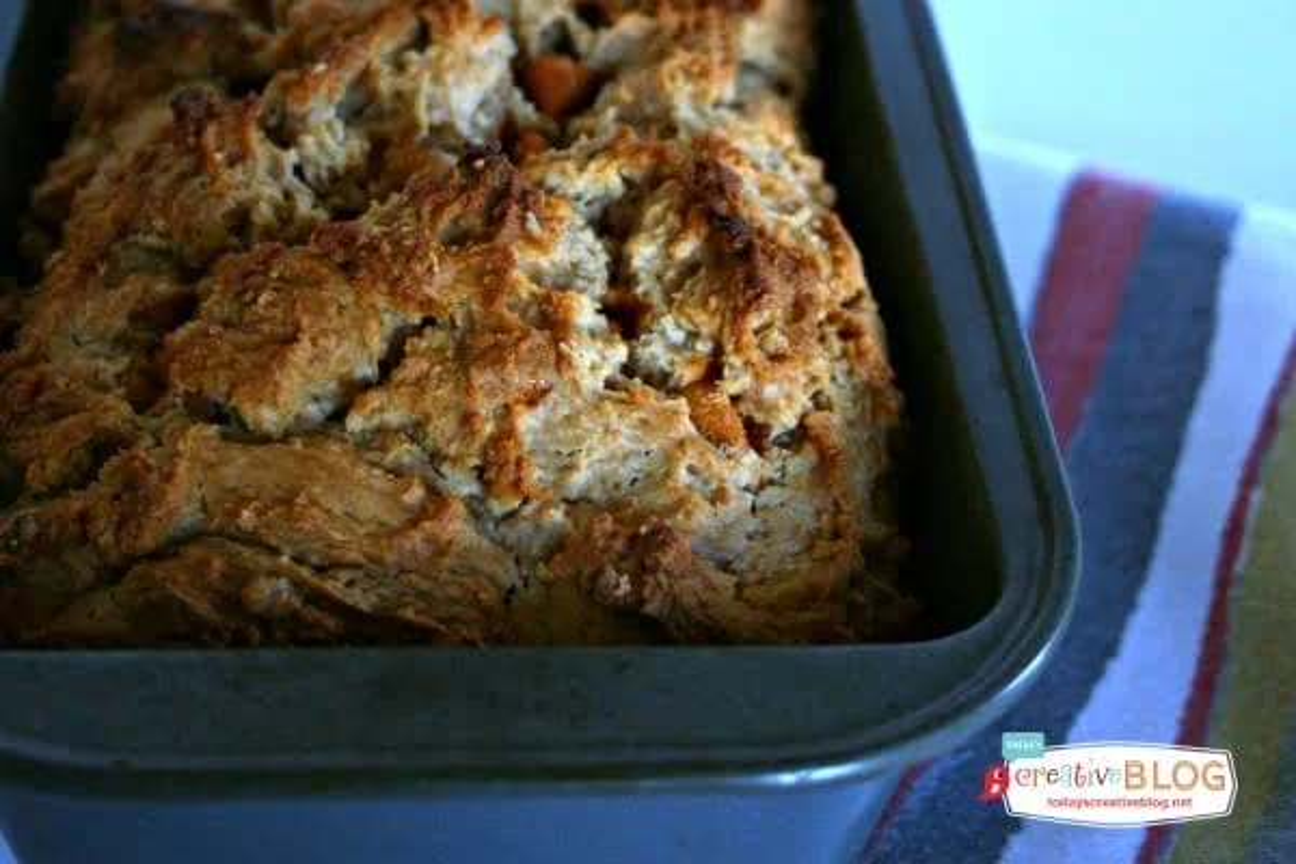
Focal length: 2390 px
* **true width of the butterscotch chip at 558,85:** 1.0 centimetres
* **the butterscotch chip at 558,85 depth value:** 33.2 centimetres
